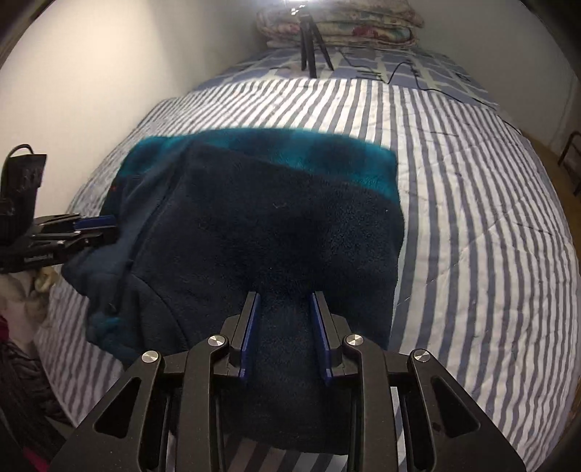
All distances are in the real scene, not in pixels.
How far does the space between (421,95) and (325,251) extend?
512mm

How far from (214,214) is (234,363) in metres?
0.103

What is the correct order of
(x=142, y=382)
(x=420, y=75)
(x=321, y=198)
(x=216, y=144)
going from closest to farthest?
1. (x=142, y=382)
2. (x=321, y=198)
3. (x=216, y=144)
4. (x=420, y=75)

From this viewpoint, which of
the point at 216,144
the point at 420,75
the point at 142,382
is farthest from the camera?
the point at 420,75

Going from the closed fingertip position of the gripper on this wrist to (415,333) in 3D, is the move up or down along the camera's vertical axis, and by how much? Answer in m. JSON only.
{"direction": "down", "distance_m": 0.042}

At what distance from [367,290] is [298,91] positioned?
0.462 metres

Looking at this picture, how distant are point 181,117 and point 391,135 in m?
0.464

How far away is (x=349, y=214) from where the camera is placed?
0.128 meters

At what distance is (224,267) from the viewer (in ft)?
0.444

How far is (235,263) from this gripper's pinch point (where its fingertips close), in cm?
3.9

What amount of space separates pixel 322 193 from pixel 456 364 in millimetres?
188

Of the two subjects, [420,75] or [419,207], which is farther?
[420,75]

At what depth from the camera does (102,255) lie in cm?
16.9

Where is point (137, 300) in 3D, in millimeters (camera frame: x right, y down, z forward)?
(-109, 44, 135)

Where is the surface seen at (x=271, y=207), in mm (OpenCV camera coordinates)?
(-8, -20, 136)

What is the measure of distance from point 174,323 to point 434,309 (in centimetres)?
20.7

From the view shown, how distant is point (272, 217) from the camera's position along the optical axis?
5.27 inches

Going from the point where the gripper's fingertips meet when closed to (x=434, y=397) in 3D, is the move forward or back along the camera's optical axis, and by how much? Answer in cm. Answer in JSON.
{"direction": "back", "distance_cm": 8.6}

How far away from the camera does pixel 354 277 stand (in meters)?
0.118

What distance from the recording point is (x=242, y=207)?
0.464 feet

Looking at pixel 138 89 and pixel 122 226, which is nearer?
pixel 122 226

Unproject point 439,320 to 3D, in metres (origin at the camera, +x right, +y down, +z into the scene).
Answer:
(0.137, 0.071, 0.153)

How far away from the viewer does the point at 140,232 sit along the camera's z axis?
0.533 feet

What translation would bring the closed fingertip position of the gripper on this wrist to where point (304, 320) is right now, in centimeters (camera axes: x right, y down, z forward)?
(1.0, 0.6, -1.6)

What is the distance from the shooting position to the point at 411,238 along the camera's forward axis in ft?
0.655

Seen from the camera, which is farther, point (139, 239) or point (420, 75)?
point (420, 75)

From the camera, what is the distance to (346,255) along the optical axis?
12.0cm
